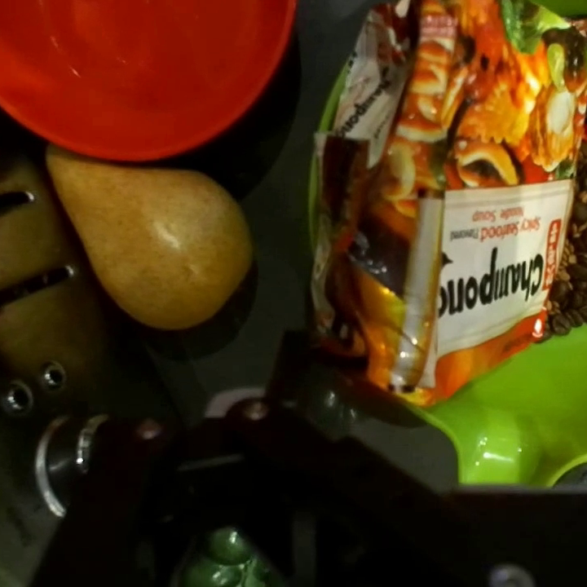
width of the pear located at (158, 236) (millimetres) ... 74
point-to-point distance the pear located at (158, 236)–the shiny orange-red noodle packet located at (484, 163) (millimetres) ... 136
camera depth of the pear located at (158, 236) (millimetres) ... 244
